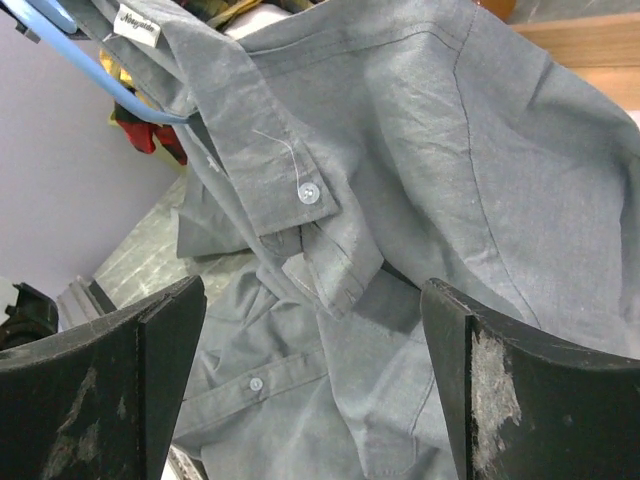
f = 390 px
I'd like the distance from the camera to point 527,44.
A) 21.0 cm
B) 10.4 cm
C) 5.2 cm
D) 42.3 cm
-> A
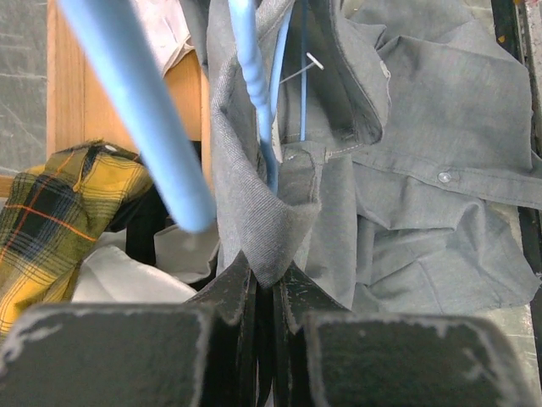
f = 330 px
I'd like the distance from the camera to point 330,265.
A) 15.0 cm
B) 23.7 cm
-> B
